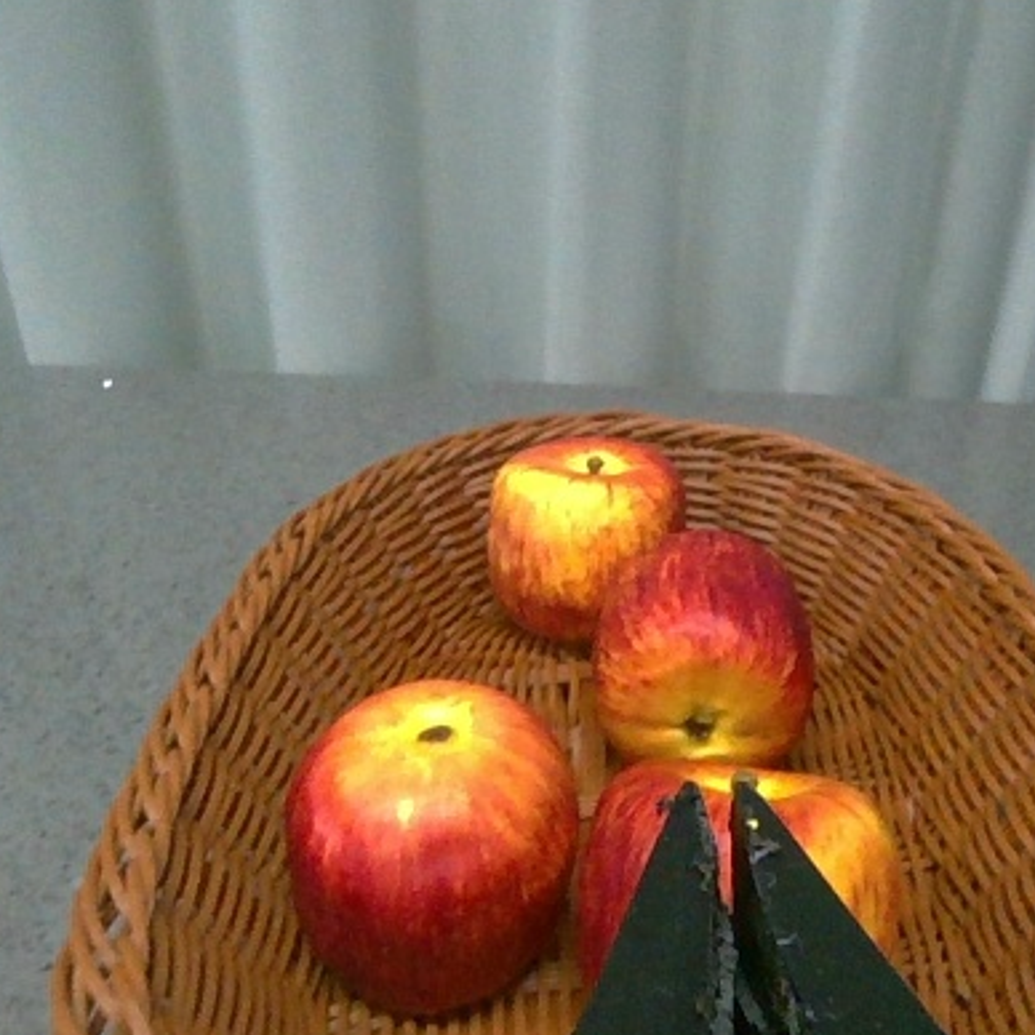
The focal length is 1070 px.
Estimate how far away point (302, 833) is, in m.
0.233
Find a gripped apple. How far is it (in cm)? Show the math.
Position in the image: (430, 804)
Edges: (432, 681), (432, 1014)
Apparent size = 1014 - 681 = 333 px
Actual size: about 7.5 cm
Distance = focal length * actual size / apparent size = 1070 * 7.5 / 333 = 24.1 cm
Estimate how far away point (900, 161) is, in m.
0.577
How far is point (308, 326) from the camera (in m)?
0.626
